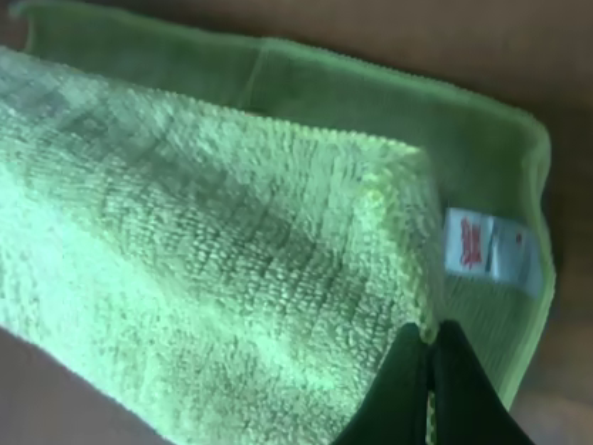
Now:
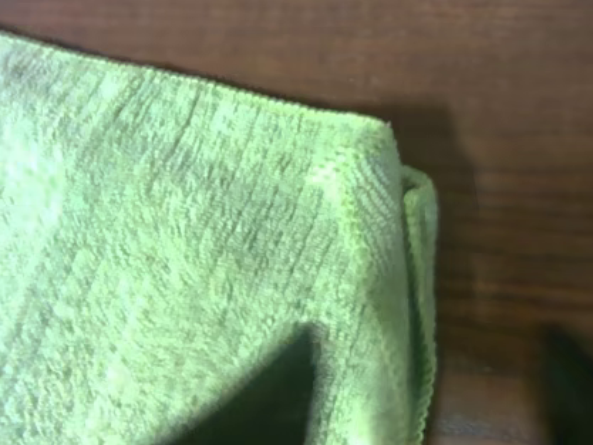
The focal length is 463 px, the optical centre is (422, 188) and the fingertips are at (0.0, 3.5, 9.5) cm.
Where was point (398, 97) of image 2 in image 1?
[540, 72]
